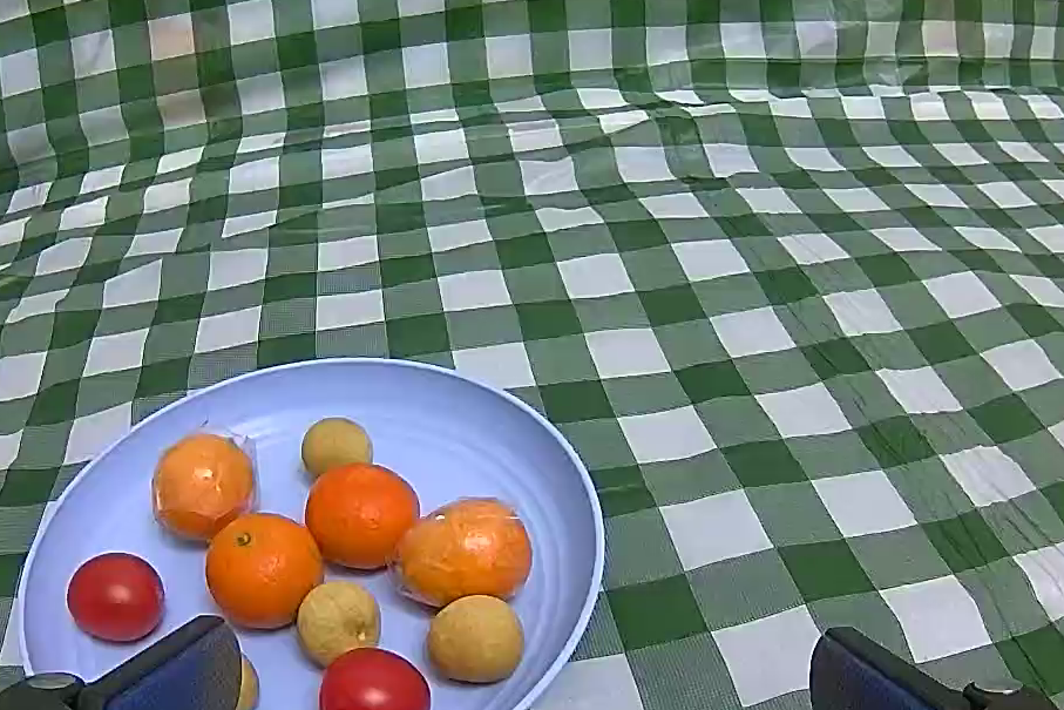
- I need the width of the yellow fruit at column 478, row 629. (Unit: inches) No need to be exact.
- 1 in
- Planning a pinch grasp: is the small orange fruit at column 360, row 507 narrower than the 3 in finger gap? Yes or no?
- yes
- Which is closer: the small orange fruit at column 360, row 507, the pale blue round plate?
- the small orange fruit
